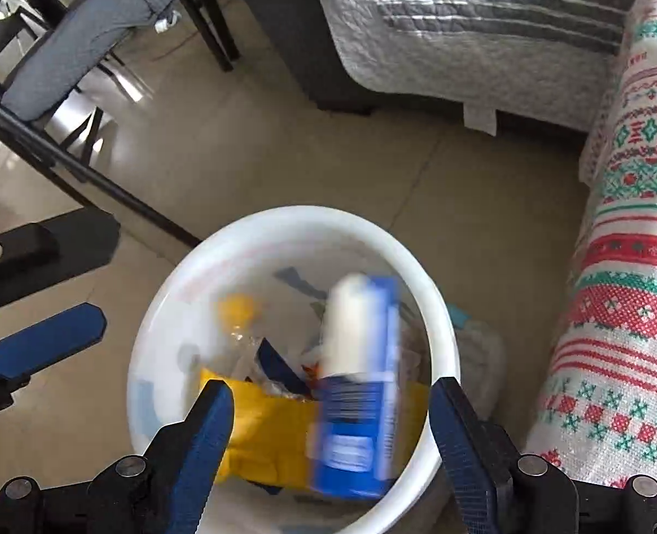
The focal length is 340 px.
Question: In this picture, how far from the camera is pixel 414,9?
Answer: Judging by eye, pixel 414,9 is 35.9 cm from the camera.

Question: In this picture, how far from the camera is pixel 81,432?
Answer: Judging by eye, pixel 81,432 is 65.1 cm from the camera.

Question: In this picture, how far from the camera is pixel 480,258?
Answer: Judging by eye, pixel 480,258 is 48.8 cm from the camera.

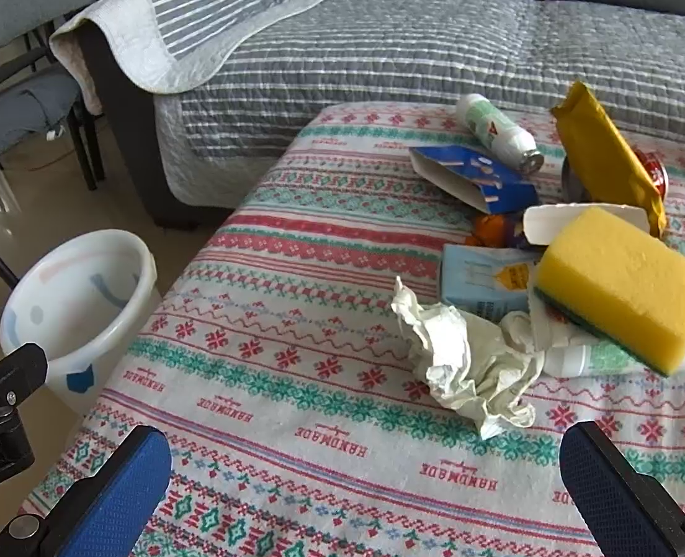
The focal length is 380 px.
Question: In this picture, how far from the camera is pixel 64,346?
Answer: Judging by eye, pixel 64,346 is 43.9 cm from the camera.

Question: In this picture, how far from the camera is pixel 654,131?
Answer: Judging by eye, pixel 654,131 is 44.4 cm from the camera.

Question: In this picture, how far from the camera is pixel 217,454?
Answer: Judging by eye, pixel 217,454 is 24.7 cm from the camera.

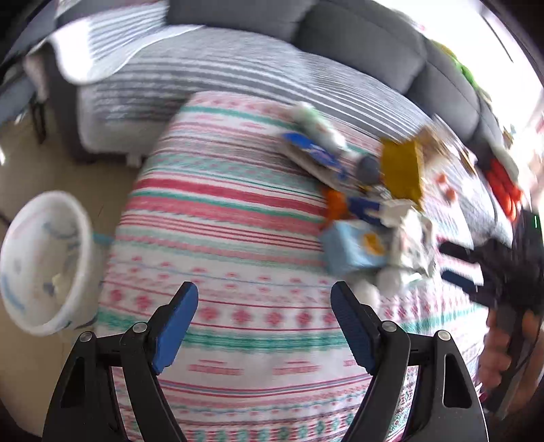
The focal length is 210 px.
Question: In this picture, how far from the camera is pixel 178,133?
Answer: Judging by eye, pixel 178,133 is 25.8 cm from the camera.

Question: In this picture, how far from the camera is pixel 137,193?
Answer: Judging by eye, pixel 137,193 is 20.4 cm from the camera.

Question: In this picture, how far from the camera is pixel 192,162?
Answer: Judging by eye, pixel 192,162 is 23.8 cm from the camera.

